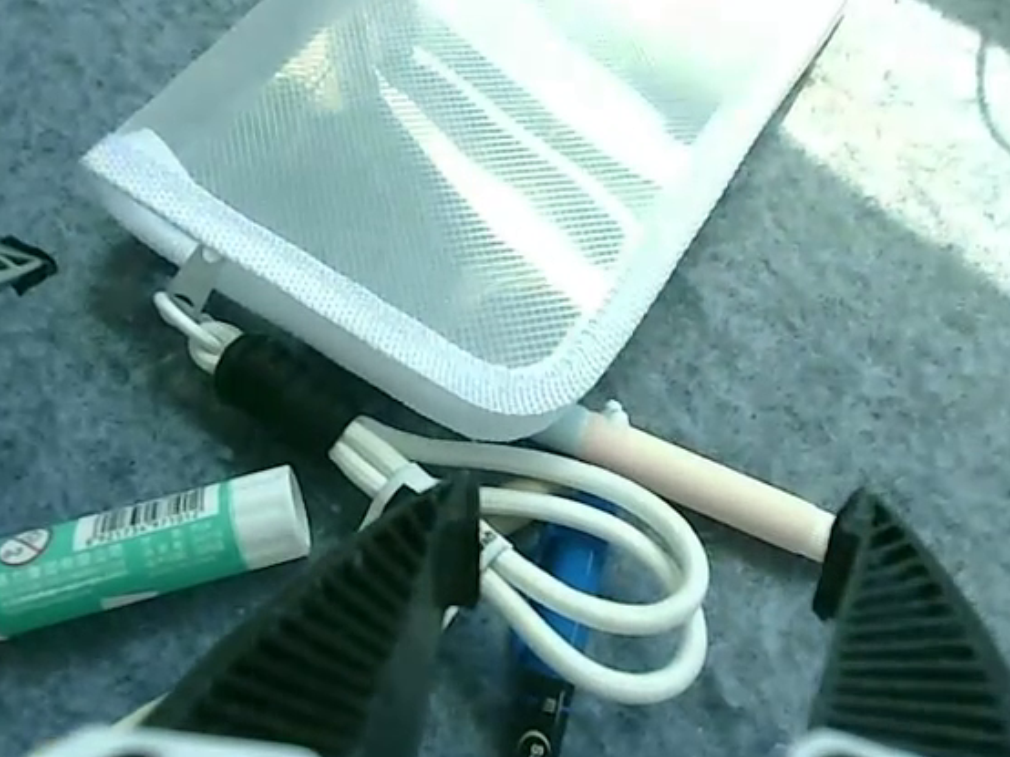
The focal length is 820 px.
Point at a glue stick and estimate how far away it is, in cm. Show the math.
Position in the image: (117, 548)
Opposite edges: (100, 513), (125, 605)
Size in the image = sqrt((125 - 100)**2 + (605 - 513)**2) = 95 px
True size ~ 1.9 cm
Distance from the camera = focal length * true size / size in the image = 820 * 1.9 / 95 = 16.4 cm
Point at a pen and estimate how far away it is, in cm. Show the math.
Position in the image: (708, 486)
Opposite edges: (678, 502), (699, 455)
Size in the image = sqrt((699 - 678)**2 + (502 - 455)**2) = 51 px
True size ~ 1.2 cm
Distance from the camera = focal length * true size / size in the image = 820 * 1.2 / 51 = 19.3 cm
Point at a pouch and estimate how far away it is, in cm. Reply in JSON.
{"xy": [482, 145], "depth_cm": 22.6}
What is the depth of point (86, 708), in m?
0.165
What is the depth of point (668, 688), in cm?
16.5
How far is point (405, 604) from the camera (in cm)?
9.8
